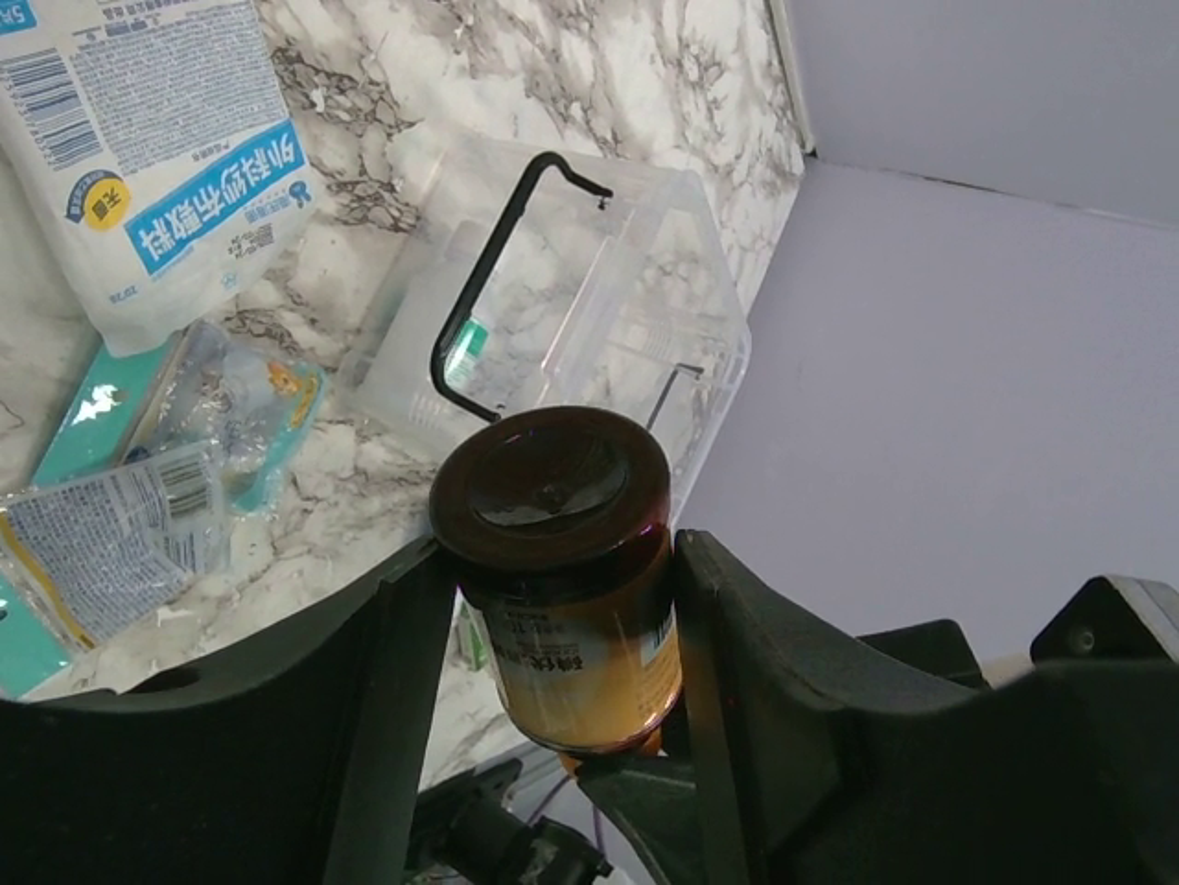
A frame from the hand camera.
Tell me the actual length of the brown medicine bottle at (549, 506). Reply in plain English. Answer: The span of the brown medicine bottle at (549, 506) along its longest direction is 0.070 m.
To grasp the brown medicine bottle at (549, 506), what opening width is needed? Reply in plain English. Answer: To fit around the brown medicine bottle at (549, 506), the fingers should spread 0.036 m.
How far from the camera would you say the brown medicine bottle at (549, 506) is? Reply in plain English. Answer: Looking through the camera, the brown medicine bottle at (549, 506) is about 0.128 m away.
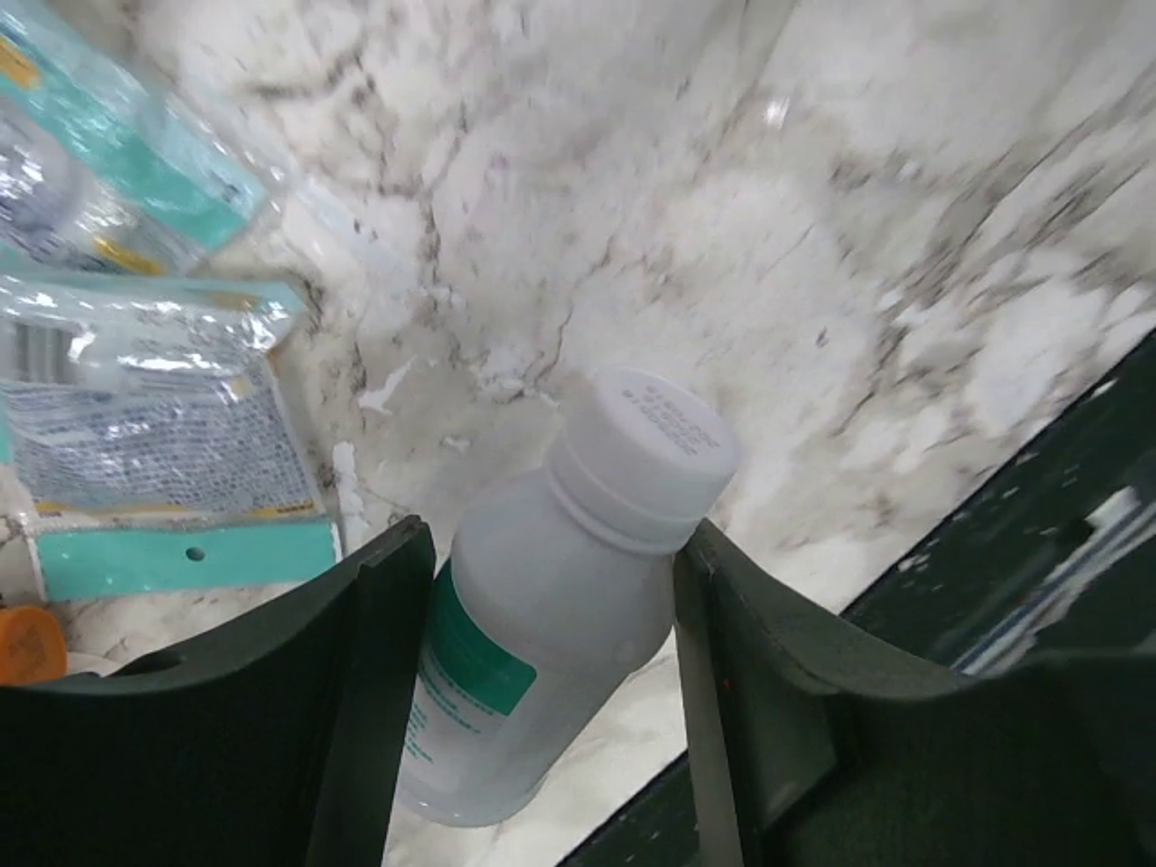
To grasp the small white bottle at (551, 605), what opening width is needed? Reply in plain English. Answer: To fit around the small white bottle at (551, 605), the fingers should spread 0.041 m.
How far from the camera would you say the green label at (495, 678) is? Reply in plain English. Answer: Looking through the camera, the green label at (495, 678) is about 0.125 m away.
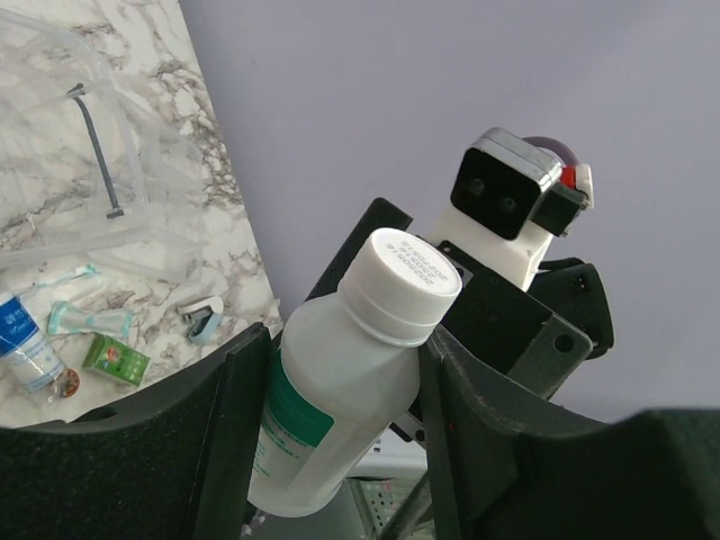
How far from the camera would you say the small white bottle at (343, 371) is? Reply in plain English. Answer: Looking through the camera, the small white bottle at (343, 371) is about 0.117 m away.
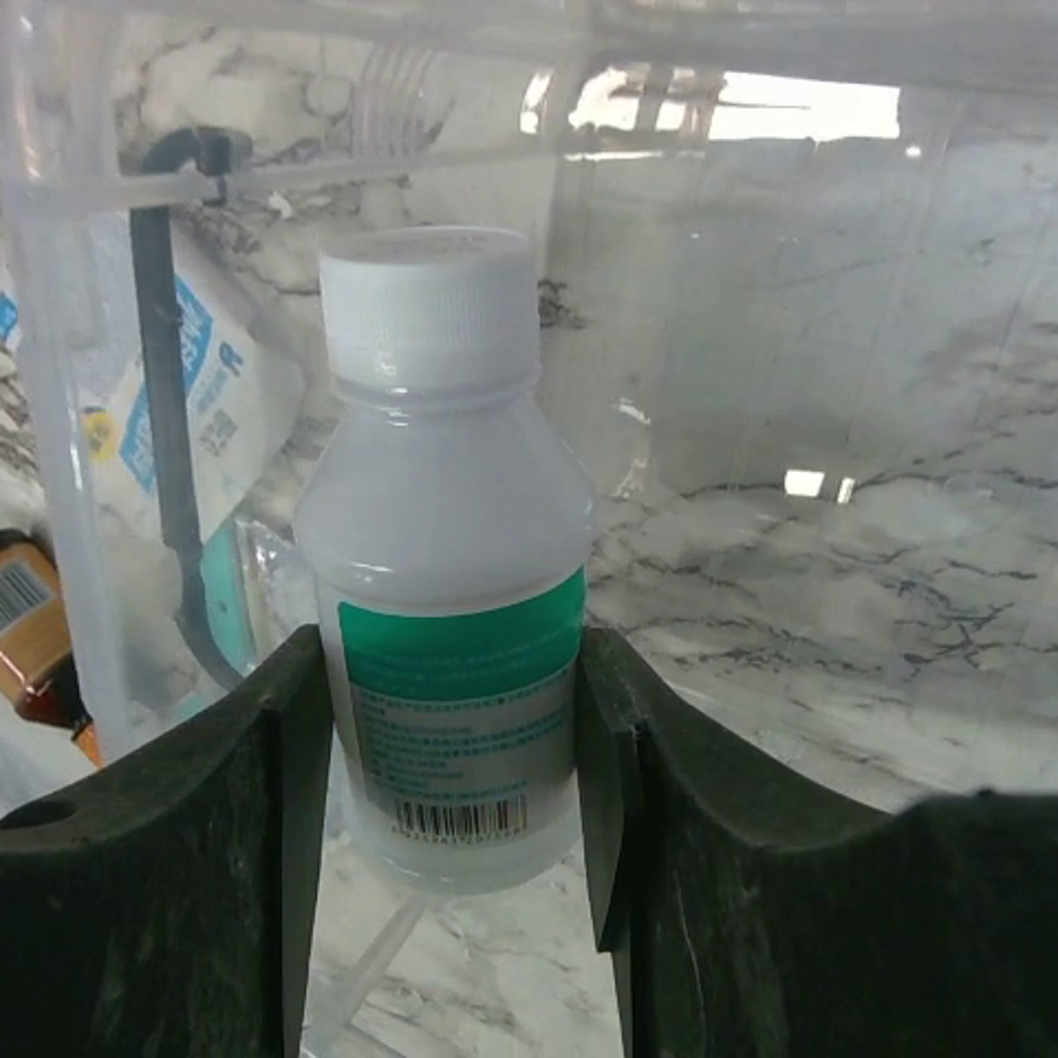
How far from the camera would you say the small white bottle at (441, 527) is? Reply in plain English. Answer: Looking through the camera, the small white bottle at (441, 527) is about 0.113 m away.
